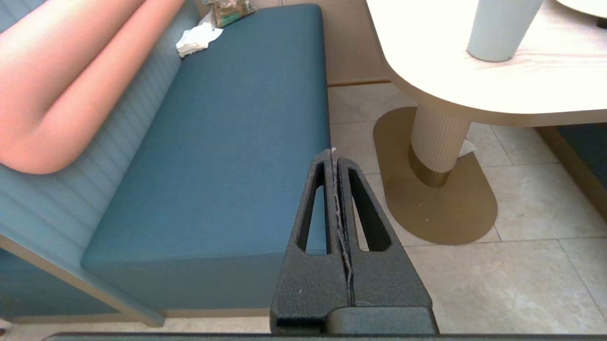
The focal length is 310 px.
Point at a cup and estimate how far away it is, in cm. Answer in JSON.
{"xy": [504, 17], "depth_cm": 36.2}
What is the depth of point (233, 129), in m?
0.785
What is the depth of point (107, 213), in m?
0.645
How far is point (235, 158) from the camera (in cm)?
70.9
